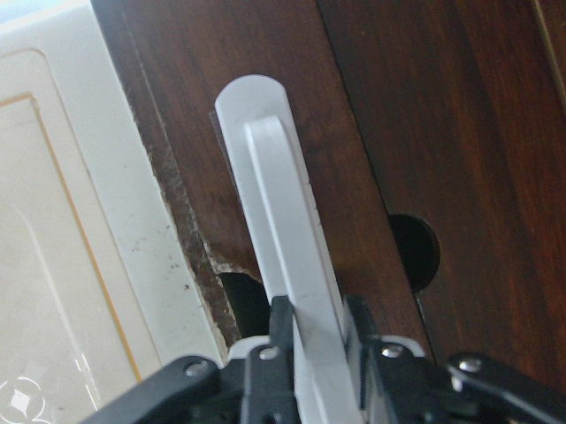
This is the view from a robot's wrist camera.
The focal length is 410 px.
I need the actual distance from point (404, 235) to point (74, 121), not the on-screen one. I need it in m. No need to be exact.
0.16 m

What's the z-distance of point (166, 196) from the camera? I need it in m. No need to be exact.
0.18 m

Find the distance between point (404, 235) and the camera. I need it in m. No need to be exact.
0.19 m

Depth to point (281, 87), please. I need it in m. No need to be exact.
0.17 m

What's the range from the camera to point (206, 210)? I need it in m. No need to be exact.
0.18 m

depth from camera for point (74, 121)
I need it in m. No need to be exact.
0.18 m

